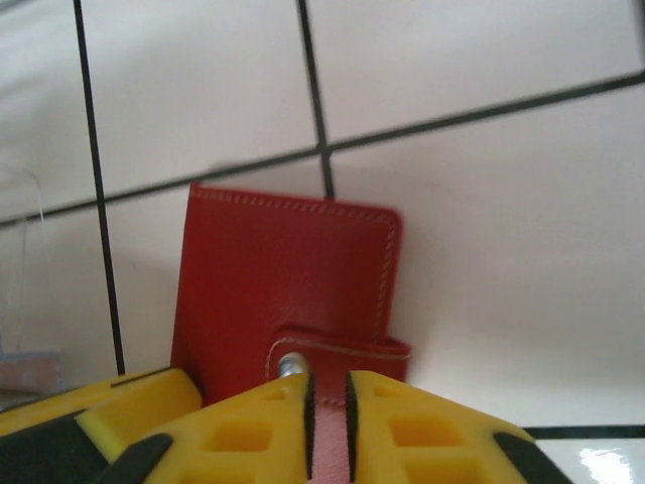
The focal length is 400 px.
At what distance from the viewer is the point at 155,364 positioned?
16.0 centimetres

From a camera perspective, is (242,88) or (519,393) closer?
(519,393)

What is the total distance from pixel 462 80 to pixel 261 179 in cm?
7.6

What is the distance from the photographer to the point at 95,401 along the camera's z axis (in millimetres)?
113

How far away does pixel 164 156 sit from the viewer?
15.9 cm

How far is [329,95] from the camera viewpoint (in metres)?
0.14

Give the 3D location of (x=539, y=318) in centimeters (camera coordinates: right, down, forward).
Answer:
(6.6, 2.2, 12.1)

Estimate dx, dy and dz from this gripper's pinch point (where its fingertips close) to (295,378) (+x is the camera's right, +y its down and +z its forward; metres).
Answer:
(-0.008, -0.006, -0.007)

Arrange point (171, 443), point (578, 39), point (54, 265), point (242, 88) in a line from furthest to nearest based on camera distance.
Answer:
1. point (54, 265)
2. point (242, 88)
3. point (578, 39)
4. point (171, 443)

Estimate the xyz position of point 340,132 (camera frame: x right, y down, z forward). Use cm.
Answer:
(0.6, -4.0, 13.8)

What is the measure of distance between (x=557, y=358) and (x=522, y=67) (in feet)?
0.29

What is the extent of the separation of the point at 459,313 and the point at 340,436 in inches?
2.12

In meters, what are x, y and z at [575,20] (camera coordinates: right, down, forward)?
(0.076, -0.067, 0.118)

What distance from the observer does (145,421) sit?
4.43 inches

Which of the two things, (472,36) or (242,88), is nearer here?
(472,36)

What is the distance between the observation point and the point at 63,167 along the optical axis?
0.570ft

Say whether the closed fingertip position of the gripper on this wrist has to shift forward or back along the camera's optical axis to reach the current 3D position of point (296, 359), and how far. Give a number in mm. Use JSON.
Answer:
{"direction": "forward", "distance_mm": 29}

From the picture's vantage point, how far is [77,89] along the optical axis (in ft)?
0.56

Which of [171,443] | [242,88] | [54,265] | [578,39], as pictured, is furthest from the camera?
[54,265]

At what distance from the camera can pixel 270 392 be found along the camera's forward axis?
0.08 meters

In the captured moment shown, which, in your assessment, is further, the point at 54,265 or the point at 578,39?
the point at 54,265

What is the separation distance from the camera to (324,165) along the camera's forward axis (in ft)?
0.46

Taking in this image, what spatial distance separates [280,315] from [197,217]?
4.5 cm

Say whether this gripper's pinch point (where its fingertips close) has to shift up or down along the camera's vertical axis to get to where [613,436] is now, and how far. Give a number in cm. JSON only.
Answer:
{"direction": "down", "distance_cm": 2.1}

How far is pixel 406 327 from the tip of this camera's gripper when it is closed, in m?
0.05

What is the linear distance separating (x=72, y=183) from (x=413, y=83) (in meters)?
0.15

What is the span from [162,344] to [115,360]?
0.083 feet
